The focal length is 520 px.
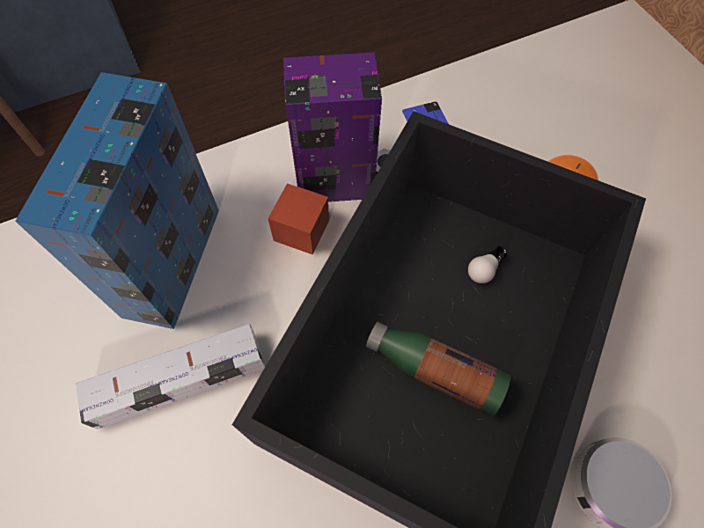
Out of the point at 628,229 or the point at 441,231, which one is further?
the point at 441,231

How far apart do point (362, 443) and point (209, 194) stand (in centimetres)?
33.4

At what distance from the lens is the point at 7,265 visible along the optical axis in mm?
629

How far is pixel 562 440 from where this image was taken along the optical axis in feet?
1.41

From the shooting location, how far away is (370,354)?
1.906 ft

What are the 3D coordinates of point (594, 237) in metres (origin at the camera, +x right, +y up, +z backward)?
(0.280, 0.031, -0.603)

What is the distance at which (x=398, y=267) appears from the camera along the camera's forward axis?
2.063ft

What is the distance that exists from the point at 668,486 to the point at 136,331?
1.862ft

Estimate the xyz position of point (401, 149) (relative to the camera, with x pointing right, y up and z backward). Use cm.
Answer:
(5.3, 12.3, -56.2)

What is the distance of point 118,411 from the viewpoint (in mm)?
521

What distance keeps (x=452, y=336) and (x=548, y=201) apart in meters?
0.19

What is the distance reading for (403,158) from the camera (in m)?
0.58

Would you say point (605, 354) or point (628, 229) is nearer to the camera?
point (628, 229)

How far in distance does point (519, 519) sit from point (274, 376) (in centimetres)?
24.1

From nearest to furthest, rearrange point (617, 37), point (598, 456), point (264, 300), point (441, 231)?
1. point (598, 456)
2. point (264, 300)
3. point (441, 231)
4. point (617, 37)

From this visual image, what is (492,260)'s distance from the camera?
1.980 ft

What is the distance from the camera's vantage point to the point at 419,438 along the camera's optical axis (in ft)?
1.78
